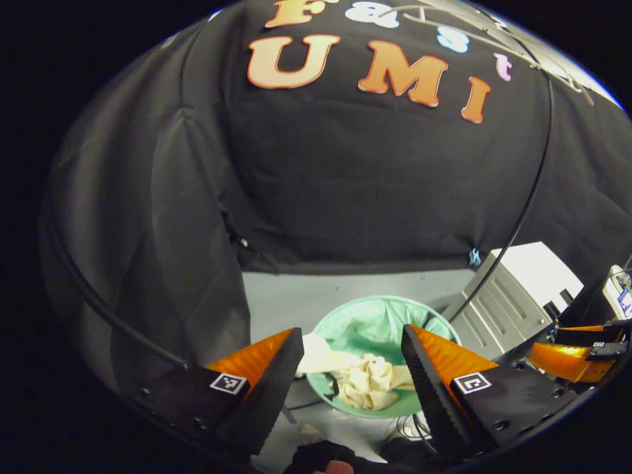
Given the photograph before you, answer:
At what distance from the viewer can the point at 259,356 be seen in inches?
3.98

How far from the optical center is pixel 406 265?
111.3cm

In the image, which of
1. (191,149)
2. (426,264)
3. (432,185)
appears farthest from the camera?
(426,264)

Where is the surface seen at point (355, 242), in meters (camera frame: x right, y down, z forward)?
(0.193, 0.032, 1.028)

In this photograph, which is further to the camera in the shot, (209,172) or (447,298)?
(447,298)

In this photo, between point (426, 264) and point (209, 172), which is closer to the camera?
point (209, 172)

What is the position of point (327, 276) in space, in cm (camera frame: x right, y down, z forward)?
(5.6, 23.4, 107.0)

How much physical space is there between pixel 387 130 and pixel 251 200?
0.66m

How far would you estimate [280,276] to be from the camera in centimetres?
105.4

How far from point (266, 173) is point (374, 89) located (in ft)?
1.87

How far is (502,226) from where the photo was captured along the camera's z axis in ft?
2.65

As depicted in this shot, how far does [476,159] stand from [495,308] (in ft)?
2.44

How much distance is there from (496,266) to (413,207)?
50.5 centimetres

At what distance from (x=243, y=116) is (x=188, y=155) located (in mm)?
261

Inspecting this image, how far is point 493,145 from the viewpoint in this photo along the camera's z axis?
2.052 feet

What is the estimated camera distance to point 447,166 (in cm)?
75.0

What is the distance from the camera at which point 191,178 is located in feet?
2.20

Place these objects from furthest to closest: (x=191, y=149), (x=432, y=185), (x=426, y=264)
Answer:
(x=426, y=264)
(x=432, y=185)
(x=191, y=149)

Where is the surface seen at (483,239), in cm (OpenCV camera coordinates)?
(94.2, 1.7, 92.0)

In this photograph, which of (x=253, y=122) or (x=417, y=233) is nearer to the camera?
(x=253, y=122)

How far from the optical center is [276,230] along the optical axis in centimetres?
98.1

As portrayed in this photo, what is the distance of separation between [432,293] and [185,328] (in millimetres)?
1153

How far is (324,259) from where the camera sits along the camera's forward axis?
1.09m
